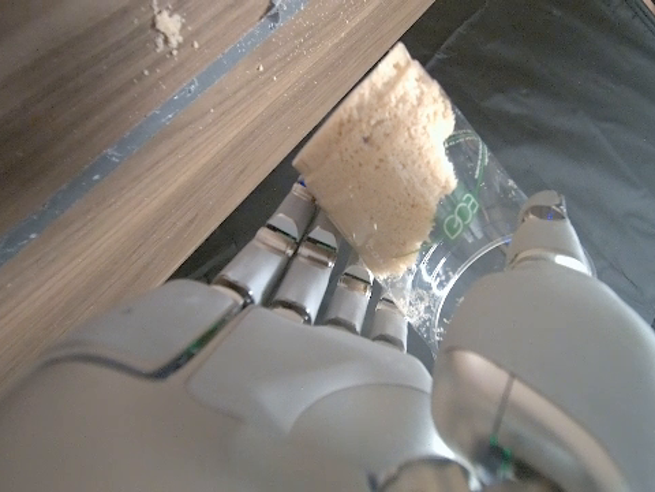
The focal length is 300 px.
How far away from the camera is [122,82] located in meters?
0.19

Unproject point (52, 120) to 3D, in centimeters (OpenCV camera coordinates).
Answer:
(-13.0, -5.5, 17.3)

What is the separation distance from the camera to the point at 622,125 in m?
0.68

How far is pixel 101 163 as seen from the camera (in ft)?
0.71

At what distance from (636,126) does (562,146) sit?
272 mm

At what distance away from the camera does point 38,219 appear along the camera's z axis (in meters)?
0.21

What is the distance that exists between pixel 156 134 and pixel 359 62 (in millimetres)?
388

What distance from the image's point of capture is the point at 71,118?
0.589 ft

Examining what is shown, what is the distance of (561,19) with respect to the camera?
701mm

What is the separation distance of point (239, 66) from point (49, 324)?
0.845 feet

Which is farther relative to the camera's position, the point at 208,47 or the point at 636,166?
the point at 636,166

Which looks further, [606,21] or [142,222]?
[606,21]

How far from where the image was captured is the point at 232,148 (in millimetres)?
352

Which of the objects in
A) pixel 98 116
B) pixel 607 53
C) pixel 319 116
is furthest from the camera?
pixel 607 53

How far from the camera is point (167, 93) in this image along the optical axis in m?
0.22

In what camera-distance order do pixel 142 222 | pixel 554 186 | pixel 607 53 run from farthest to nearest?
pixel 607 53 → pixel 554 186 → pixel 142 222

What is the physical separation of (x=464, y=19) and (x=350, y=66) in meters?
0.38

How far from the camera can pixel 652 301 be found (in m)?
0.63

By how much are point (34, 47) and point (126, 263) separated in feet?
0.73

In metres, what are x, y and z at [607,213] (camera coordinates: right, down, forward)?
(0.678, -0.073, 0.636)

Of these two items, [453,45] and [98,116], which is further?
[453,45]

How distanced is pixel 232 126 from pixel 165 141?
3.16 inches

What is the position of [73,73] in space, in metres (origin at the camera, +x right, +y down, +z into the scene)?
(-0.115, -0.073, 0.164)
